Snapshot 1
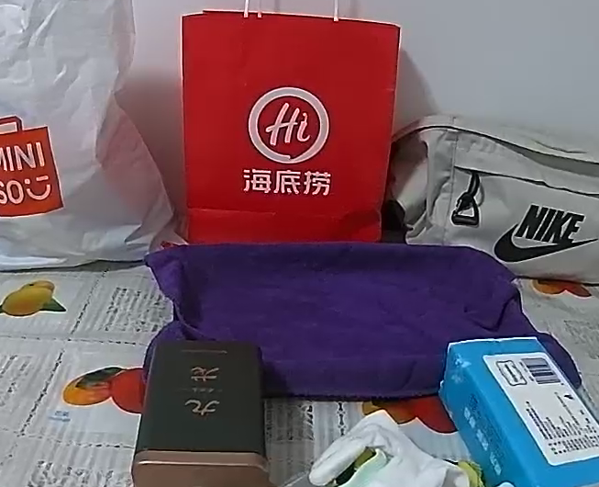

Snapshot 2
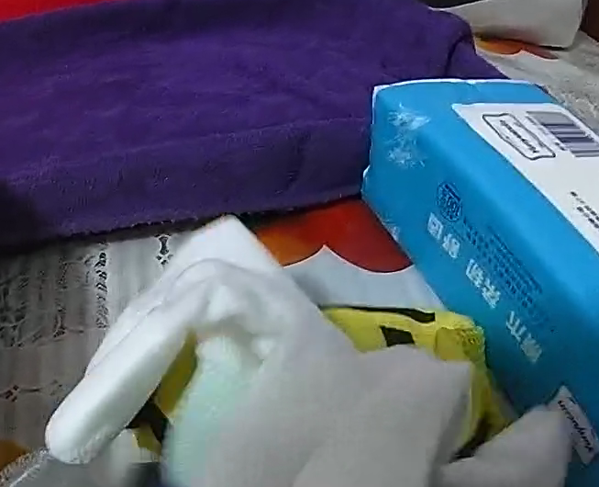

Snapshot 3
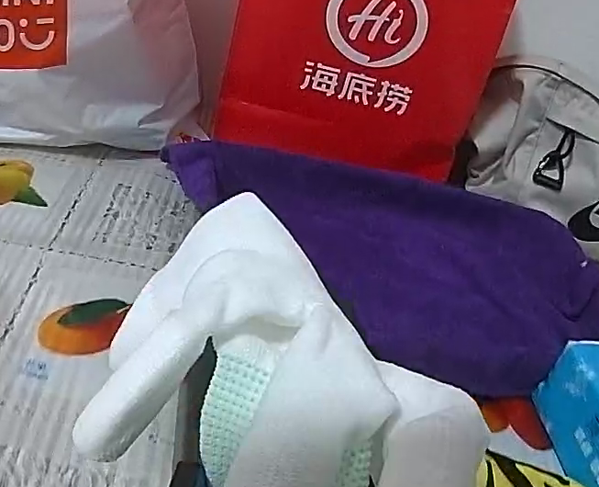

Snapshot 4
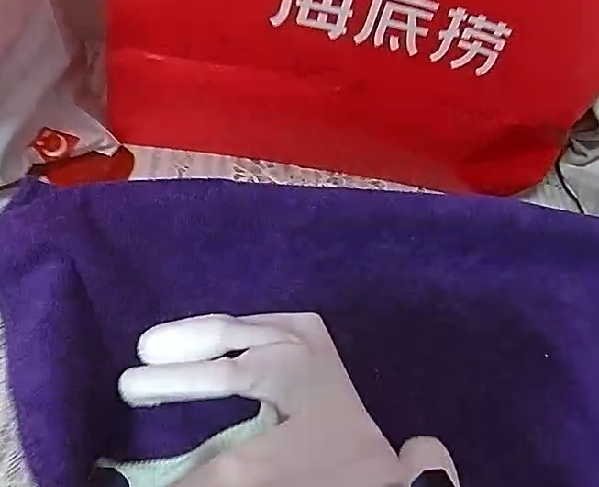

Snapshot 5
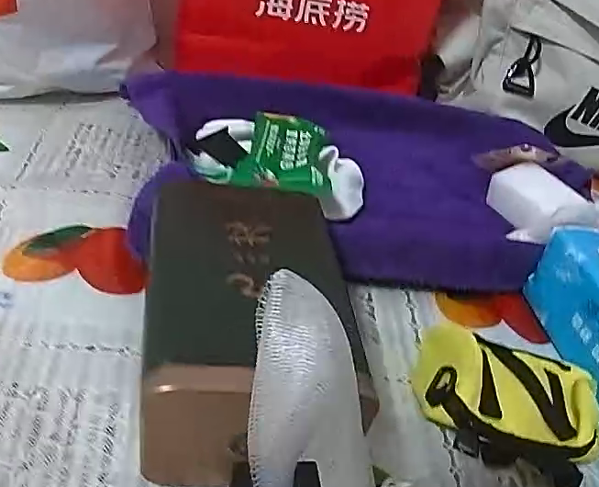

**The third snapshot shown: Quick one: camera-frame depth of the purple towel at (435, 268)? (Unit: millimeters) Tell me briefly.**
440 mm or so.

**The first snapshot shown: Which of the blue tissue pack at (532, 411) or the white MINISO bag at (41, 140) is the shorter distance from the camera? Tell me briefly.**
Looks like the blue tissue pack.

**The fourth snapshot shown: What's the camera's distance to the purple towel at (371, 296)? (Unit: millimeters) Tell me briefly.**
About 229 mm from the camera.

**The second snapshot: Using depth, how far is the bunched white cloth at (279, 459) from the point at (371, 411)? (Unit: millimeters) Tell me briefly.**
That's roughly 19 mm.

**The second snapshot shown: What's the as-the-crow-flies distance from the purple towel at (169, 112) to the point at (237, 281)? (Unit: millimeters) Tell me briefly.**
About 192 mm apart.

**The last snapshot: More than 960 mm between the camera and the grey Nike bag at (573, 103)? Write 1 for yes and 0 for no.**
0

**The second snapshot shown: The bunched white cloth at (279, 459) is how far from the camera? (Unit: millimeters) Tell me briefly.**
I'd estimate 88 mm.

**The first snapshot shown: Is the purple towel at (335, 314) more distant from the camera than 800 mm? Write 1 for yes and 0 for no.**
0

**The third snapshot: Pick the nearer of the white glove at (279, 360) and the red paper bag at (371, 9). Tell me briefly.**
The white glove.

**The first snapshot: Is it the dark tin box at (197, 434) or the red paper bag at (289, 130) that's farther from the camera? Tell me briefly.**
The red paper bag is the more distant one.

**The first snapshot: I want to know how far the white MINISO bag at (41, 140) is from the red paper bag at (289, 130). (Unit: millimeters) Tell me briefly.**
About 257 mm apart.

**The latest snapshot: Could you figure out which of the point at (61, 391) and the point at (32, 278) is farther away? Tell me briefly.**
The point at (32, 278) is further away.

